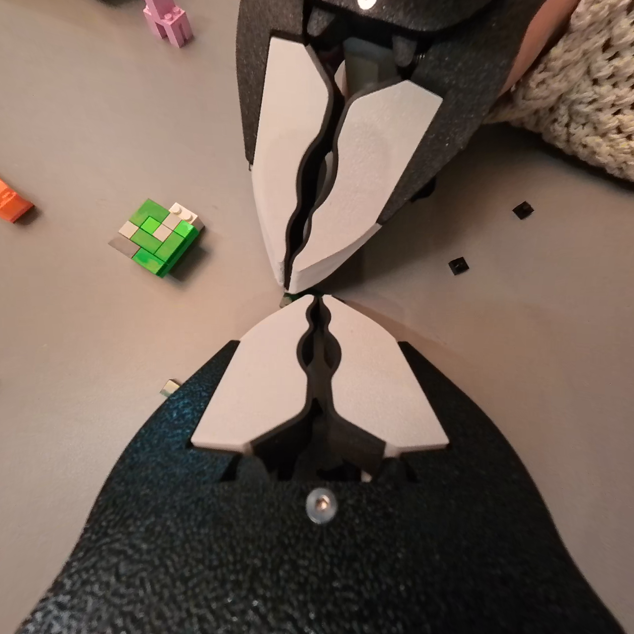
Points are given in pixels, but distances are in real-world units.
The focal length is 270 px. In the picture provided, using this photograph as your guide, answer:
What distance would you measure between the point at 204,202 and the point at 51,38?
7.20 inches

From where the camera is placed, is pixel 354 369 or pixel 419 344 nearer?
pixel 354 369

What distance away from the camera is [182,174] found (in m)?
0.17

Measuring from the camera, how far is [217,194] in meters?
0.17

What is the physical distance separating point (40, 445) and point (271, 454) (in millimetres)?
141

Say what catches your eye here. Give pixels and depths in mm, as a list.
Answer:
- orange block (11, 201): 151 mm
- knit sleeve (588, 100): 143 mm

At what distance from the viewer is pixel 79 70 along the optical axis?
19.0cm

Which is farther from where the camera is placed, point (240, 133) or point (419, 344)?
point (240, 133)

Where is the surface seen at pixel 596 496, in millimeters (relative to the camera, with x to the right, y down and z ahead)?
(134, 86, 128)

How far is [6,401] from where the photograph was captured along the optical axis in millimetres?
136

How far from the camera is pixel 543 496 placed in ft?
0.42

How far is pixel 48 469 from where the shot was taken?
0.13 metres

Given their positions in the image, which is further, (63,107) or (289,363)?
(63,107)

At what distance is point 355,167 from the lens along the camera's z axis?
98mm

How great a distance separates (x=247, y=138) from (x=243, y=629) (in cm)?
13.6

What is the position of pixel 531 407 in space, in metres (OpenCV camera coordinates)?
(0.110, 0.047, 0.138)

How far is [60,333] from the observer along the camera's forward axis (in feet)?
0.48

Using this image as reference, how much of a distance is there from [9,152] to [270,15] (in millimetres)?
198
